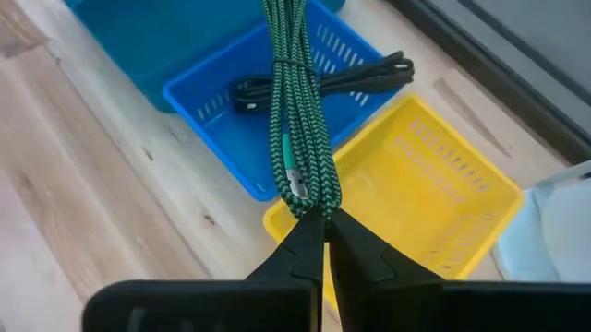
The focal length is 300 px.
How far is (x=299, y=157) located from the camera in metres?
0.12

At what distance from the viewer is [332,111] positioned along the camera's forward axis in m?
0.28

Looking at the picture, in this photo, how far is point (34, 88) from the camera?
26.4 cm

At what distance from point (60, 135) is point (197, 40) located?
5.92 inches

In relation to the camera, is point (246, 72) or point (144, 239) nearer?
point (144, 239)

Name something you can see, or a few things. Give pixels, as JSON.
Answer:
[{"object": "green cord", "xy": [294, 111]}]

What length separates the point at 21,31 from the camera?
0.28m

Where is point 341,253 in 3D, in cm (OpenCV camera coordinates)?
(1.2, 2.3, 8.2)

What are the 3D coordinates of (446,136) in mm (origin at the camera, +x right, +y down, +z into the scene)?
(114, -25, 227)

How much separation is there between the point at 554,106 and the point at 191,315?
0.39m

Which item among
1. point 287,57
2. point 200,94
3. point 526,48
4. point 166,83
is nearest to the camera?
point 287,57

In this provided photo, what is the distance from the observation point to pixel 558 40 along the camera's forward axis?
38.6cm

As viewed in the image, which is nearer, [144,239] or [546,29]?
[144,239]

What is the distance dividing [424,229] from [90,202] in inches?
10.73

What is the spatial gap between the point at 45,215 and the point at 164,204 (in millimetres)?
88

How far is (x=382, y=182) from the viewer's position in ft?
0.87

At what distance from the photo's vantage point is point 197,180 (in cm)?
24.9

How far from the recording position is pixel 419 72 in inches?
12.43
